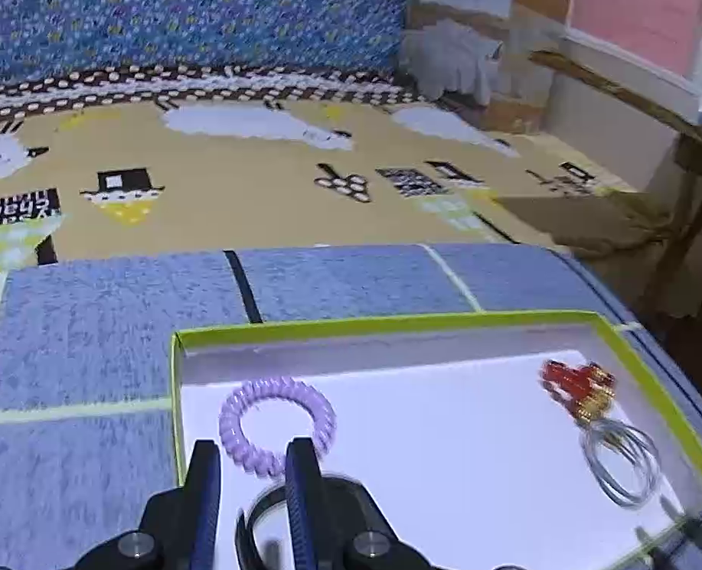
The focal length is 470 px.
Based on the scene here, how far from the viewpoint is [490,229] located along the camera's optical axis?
0.623m

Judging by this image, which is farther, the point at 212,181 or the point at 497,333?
the point at 212,181

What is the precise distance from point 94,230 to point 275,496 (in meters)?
0.377

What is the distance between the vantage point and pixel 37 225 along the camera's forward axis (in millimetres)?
412

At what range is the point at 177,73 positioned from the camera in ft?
3.511

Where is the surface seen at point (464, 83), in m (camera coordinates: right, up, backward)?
(0.333, 0.553, -1.200)

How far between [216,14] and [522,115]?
2.896ft

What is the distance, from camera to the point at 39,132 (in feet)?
2.158

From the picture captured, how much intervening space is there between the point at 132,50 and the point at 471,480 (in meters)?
1.231

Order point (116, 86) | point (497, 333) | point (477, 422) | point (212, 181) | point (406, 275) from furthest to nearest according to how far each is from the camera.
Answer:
1. point (116, 86)
2. point (212, 181)
3. point (406, 275)
4. point (497, 333)
5. point (477, 422)

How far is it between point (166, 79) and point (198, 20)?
0.671 ft

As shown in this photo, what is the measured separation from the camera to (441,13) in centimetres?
117.9

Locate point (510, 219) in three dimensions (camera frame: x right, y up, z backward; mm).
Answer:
(243, 101, -682)

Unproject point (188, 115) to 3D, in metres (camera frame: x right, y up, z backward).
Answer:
(-0.297, 0.335, -0.830)

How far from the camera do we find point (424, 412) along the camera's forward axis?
23.2 centimetres

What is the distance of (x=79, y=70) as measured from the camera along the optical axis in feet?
3.172

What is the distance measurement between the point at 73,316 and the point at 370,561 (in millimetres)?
229

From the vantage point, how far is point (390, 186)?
0.681m

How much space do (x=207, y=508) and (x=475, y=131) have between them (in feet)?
4.008

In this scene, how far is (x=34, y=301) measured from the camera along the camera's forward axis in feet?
0.764

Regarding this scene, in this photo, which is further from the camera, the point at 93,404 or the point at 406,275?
the point at 406,275

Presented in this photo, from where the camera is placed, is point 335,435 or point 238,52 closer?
point 335,435

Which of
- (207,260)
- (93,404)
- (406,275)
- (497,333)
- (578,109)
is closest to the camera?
(93,404)
